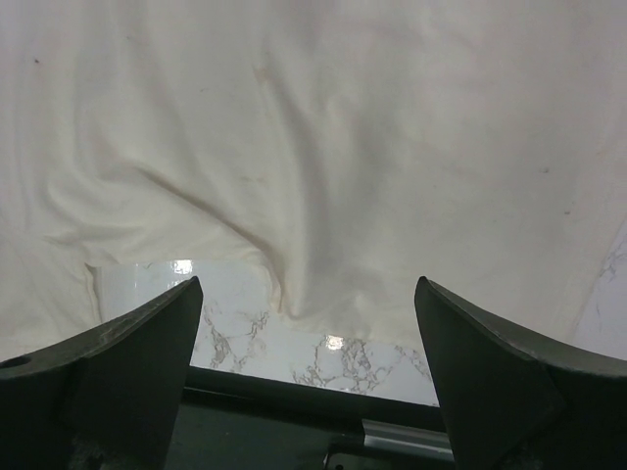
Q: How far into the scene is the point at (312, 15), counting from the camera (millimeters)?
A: That's 238mm.
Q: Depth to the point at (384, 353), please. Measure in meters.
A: Around 0.292m.
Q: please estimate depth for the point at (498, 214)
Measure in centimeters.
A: Roughly 26.4cm from the viewpoint.
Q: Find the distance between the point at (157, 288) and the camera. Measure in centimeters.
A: About 28.5cm from the camera.
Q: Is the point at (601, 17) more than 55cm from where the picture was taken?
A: No
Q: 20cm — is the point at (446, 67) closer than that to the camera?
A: No
